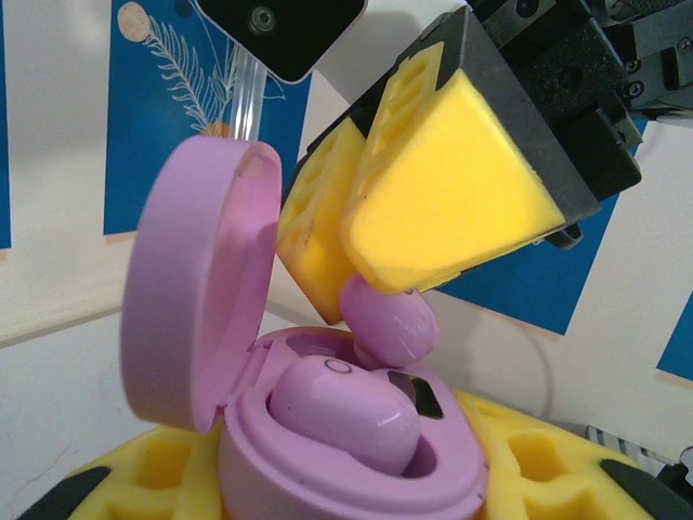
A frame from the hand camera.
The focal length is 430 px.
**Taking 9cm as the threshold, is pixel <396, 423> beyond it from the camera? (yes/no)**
No.

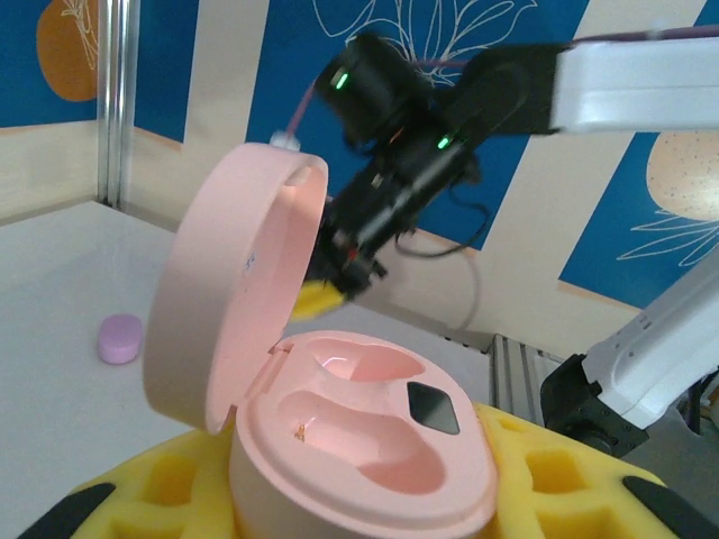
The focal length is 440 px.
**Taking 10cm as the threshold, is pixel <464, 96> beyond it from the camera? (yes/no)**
Yes.

